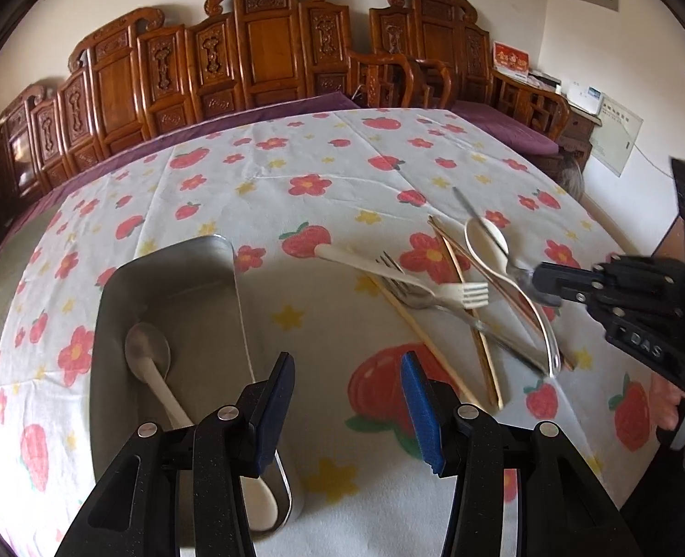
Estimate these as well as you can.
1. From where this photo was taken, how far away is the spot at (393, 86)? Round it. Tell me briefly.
0.73 metres.
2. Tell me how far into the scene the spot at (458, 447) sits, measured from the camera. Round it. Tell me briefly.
Roughly 0.06 metres from the viewpoint.
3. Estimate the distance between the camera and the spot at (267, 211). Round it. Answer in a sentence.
The depth is 0.31 metres.
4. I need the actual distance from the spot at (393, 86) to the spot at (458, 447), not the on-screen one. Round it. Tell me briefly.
Around 0.94 metres.
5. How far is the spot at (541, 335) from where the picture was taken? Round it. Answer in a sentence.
Its depth is about 0.20 metres.
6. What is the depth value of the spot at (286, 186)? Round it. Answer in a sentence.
Its depth is about 0.35 metres.
